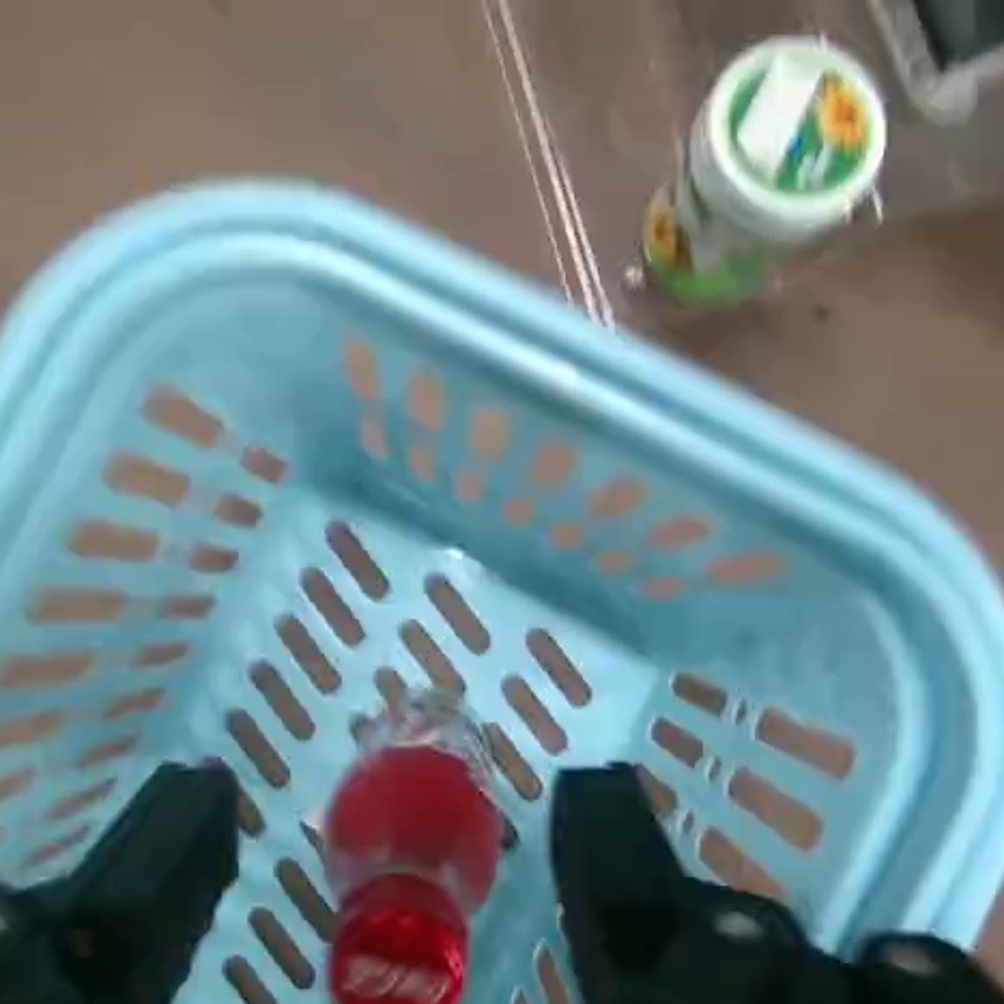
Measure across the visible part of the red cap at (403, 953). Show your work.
Actual span ≈ 2.6 cm
Endpoints: (332, 953), (467, 953)
Span in pixels = 467 - 332 = 135 px
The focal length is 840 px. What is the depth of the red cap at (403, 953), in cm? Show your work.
Distance = focal length · actual span / span in pixels = 840 · 2.6 / 135 = 16.2 cm
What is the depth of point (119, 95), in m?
0.36
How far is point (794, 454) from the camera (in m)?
0.17
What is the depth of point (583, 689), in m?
0.34
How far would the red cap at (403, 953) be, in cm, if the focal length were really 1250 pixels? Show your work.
Distance = focal length · actual span / span in pixels = 1250 · 2.6 / 135 = 24.1 cm
